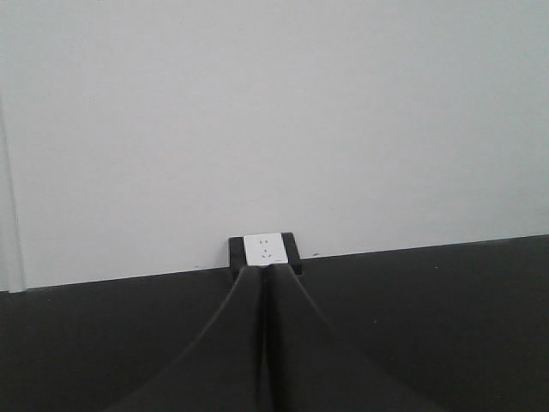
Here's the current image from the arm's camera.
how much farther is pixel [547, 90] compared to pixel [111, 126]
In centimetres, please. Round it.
~16 cm

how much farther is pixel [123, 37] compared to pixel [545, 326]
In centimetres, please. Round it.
~16 cm

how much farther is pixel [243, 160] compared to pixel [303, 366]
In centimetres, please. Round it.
~85 cm

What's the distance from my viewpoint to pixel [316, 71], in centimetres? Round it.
~90 cm

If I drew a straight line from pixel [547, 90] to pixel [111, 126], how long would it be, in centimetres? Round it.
~100 cm

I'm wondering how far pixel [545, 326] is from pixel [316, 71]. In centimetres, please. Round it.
~62 cm

